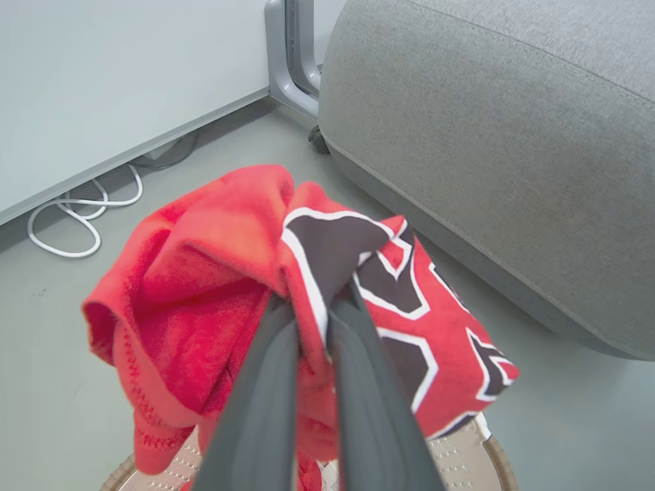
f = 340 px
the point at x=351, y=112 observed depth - 46.7 cm
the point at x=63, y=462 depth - 36.9 cm
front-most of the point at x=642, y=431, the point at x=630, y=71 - The point at x=630, y=71
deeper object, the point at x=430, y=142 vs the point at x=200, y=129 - The point at x=200, y=129
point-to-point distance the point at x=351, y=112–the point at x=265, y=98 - 40.8 cm
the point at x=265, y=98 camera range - 79.2 cm
